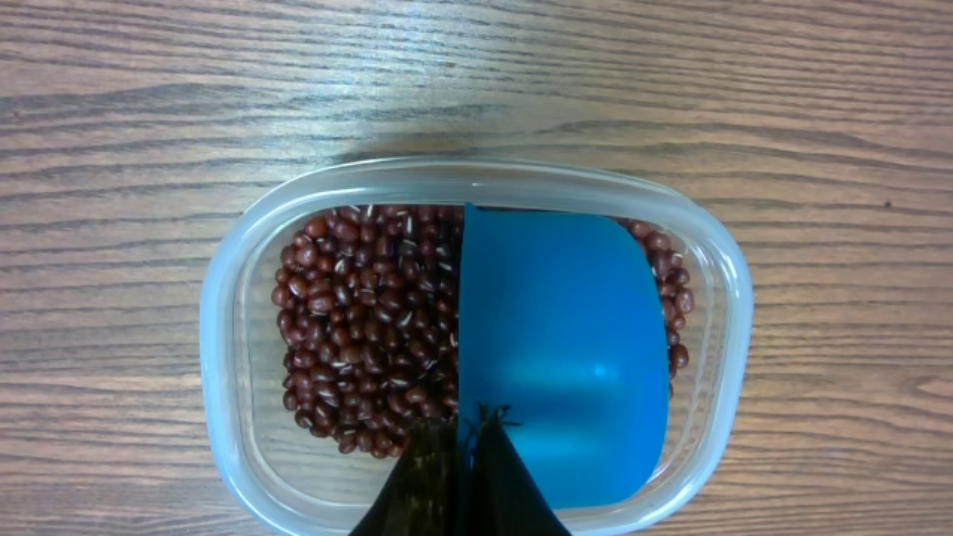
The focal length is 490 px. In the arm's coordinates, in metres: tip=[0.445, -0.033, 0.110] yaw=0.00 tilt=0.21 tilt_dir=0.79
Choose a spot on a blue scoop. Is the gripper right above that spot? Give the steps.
Blue scoop: pixel (563, 358)
Where the gripper would land: (443, 319)
Gap right in the picture ~ 0.026 m
Gap up in the picture ~ 0.005 m (measured parallel to the ground, though from here the point appears below the landing spot)
Picture right, in the arm's axes = (cos(yaw), sin(yaw)) = (cos(0.00), sin(0.00)) = (1.000, 0.000)
Picture up, in the arm's axes = (-sin(yaw), cos(yaw)) = (0.000, 1.000)
Move = gap right * picture right + gap up * picture up = 0.026 * (1.000, 0.000) + 0.005 * (0.000, 1.000) = (0.026, 0.005) m
Goal = tip + move = (0.445, -0.033) + (0.026, 0.005) = (0.471, -0.028) m
Length of the move = sqrt(0.026**2 + 0.005**2) = 0.026 m
Lined up (within 0.02 m)? 0.026 >= 0.02, so no
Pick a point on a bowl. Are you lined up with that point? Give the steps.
Bowl: pixel (300, 462)
Where the gripper would land: (443, 319)
Gap right in the picture ~ -0.064 m
Gap up in the picture ~ -0.089 m
Picture right, in the arm's axes = (cos(yaw), sin(yaw)) = (cos(0.00), sin(0.00)) = (1.000, 0.000)
Picture up, in the arm's axes = (-sin(yaw), cos(yaw)) = (0.000, 1.000)
Move = gap right * picture right + gap up * picture up = -0.064 * (1.000, 0.000) + (-0.089) * (0.000, 1.000) = (-0.064, -0.089) m
Goal = tip + move = (0.445, -0.033) + (-0.064, -0.089) = (0.381, -0.122) m
Length of the move = sqrt((-0.064)**2 + (-0.089)**2) = 0.110 m
Lined up (within 0.02 m)? 0.110 >= 0.02, so no
